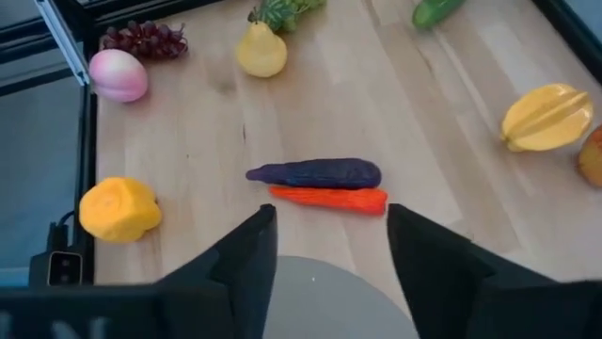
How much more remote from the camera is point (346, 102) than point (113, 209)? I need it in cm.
Approx. 10 centimetres.
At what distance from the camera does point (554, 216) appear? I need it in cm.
Approx. 35 centimetres.
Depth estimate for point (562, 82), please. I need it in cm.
Approx. 41 centimetres.
